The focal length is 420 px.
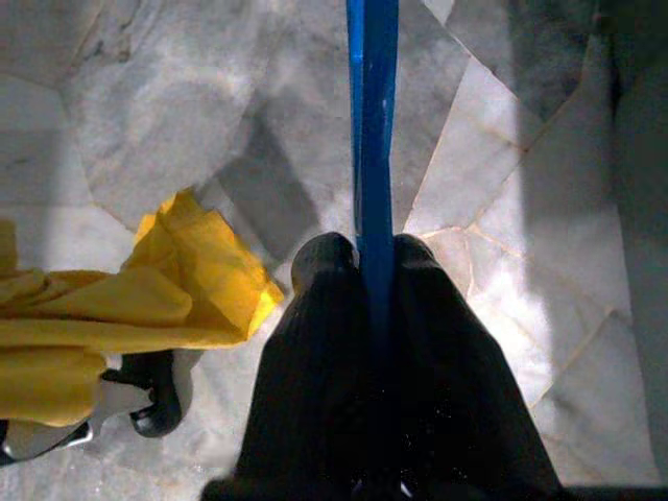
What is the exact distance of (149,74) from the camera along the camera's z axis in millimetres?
680

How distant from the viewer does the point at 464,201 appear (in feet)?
2.003

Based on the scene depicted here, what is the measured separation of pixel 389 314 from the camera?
7.4cm

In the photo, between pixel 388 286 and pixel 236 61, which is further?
pixel 236 61

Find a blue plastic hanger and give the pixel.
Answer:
[373,125]

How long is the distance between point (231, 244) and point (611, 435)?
1.922 ft

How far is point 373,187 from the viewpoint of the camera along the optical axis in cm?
7.5

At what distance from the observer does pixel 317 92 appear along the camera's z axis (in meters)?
0.643

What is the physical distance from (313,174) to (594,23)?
1.511 feet

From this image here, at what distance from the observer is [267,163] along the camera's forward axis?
2.103 ft

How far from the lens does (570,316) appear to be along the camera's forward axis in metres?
0.589

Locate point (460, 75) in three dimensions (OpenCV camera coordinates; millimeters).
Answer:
(184, -251, 626)

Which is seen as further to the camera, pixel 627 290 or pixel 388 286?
pixel 627 290

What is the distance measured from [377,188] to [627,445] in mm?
678

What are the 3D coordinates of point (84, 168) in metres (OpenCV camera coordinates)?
(-0.404, -0.122, 0.673)

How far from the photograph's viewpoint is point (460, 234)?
1.994 ft

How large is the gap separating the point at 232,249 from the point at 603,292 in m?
0.529

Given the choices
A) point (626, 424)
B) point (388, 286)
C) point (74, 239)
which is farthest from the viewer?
point (74, 239)
